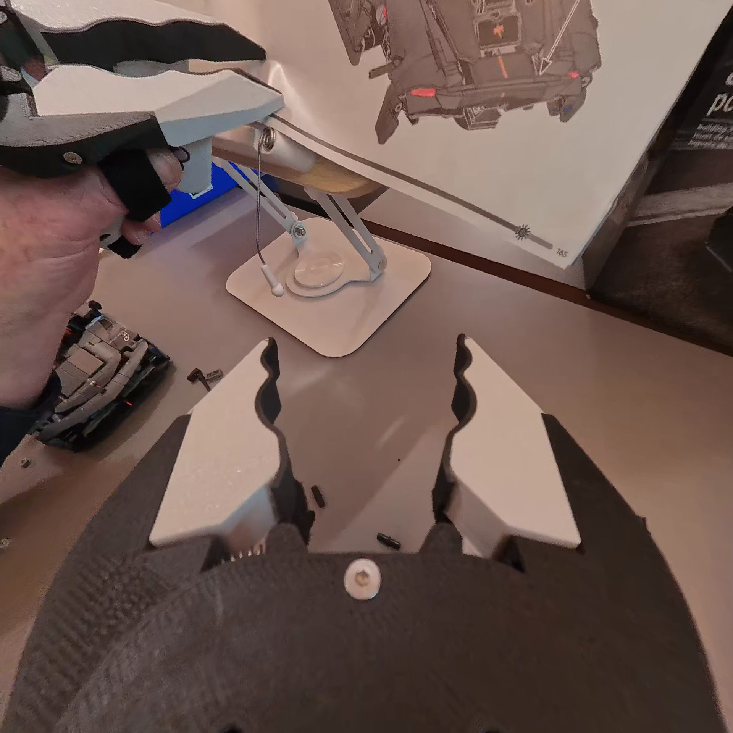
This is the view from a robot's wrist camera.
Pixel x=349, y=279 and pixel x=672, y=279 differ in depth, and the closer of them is pixel x=672, y=279.
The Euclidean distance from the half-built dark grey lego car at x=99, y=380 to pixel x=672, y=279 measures 485 millimeters.
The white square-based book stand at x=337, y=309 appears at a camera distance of 333 millimeters.
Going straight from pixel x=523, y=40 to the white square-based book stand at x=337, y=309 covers 244 millimeters.
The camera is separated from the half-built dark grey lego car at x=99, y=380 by 287 millimeters.
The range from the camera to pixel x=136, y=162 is 145 millimeters.
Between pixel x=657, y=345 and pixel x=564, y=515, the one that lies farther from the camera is pixel x=657, y=345.
